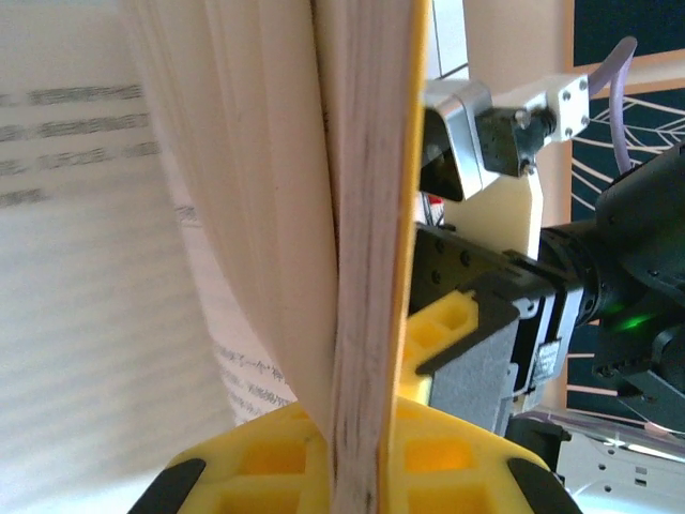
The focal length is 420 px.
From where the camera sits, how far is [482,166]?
0.160 m

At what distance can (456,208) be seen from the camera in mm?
195

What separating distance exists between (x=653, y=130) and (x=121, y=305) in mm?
614

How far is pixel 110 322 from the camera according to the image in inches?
7.09

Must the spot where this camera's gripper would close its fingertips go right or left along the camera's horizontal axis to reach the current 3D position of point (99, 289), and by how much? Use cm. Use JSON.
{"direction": "left", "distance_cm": 10.2}

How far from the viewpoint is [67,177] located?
162 mm

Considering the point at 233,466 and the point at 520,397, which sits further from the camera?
the point at 520,397

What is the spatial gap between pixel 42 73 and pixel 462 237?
18.2 centimetres

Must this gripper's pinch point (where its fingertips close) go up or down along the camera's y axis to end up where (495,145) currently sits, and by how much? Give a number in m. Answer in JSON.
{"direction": "up", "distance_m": 0.076}

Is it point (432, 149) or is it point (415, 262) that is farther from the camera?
point (415, 262)

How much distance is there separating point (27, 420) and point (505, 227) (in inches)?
8.03

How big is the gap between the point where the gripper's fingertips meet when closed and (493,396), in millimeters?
68

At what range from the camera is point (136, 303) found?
7.37 inches

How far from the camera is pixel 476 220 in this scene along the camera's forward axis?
0.188 m

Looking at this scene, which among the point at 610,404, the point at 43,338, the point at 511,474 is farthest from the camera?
the point at 610,404

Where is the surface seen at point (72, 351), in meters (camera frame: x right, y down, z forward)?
(-0.109, 0.037, 0.170)

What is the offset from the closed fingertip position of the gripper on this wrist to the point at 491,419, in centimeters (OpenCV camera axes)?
(5.0, 2.0, 5.0)

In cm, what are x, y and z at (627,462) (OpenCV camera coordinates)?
(25.6, 18.0, 37.3)

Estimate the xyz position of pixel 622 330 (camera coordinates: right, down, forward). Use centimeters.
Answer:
(14.5, 3.7, 21.6)

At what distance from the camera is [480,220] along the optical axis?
0.612ft

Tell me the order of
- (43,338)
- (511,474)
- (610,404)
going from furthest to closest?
(610,404) → (43,338) → (511,474)

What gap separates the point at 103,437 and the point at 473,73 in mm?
591

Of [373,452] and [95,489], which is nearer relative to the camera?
[373,452]

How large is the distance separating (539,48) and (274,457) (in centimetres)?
60.8

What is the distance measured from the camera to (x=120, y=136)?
174 millimetres

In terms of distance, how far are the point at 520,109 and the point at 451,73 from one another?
377 mm

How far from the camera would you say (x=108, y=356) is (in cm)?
18.1
